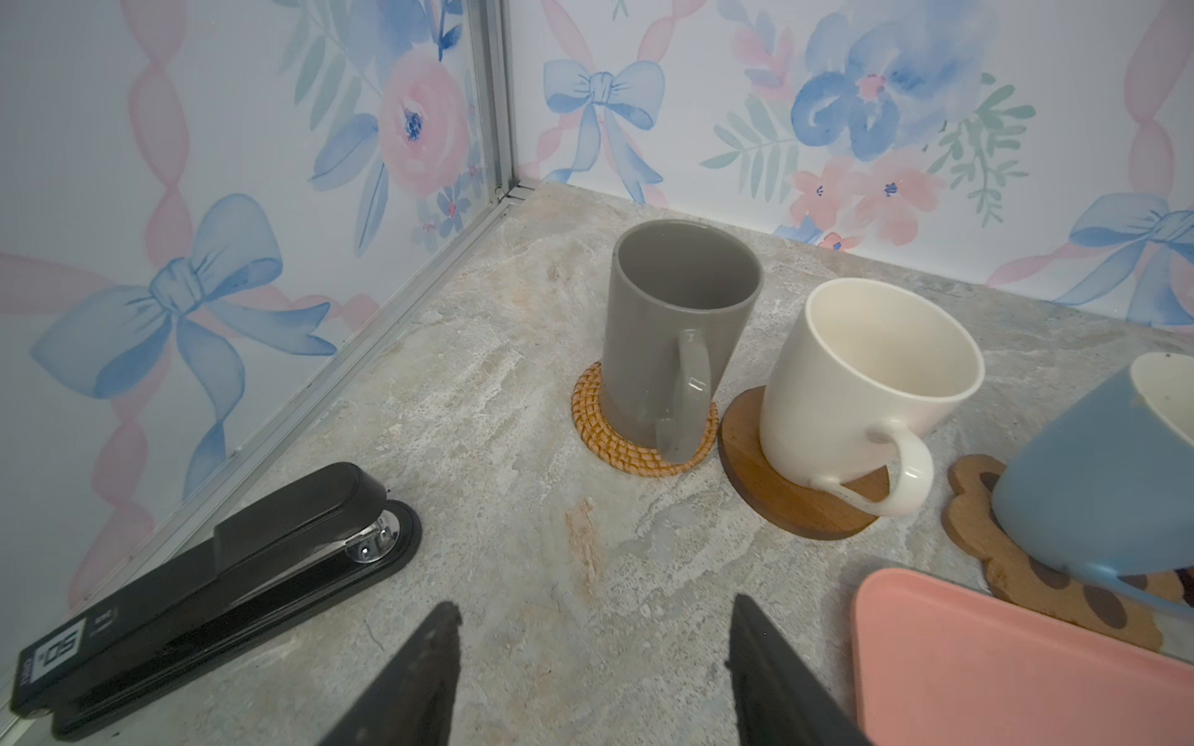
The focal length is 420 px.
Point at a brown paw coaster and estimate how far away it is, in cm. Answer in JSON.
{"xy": [1022, 581], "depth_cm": 23.7}
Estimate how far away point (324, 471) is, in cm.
19.5
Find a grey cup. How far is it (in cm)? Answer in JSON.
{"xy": [686, 275], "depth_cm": 25.5}
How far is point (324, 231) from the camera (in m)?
0.341
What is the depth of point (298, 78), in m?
0.291
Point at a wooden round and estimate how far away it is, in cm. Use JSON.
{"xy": [806, 511], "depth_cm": 25.1}
